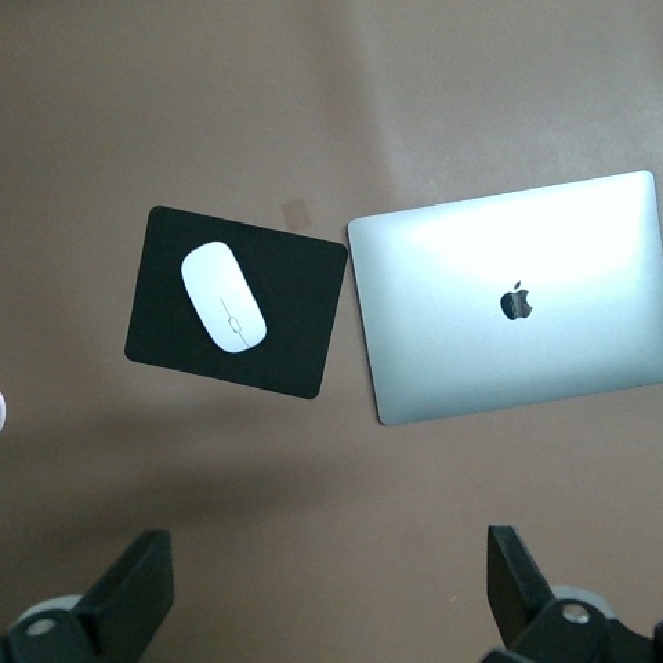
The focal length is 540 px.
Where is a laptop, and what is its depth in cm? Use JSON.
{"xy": [507, 300], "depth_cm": 53.1}
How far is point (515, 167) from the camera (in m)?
0.526
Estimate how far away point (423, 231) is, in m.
0.527
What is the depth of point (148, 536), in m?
0.144
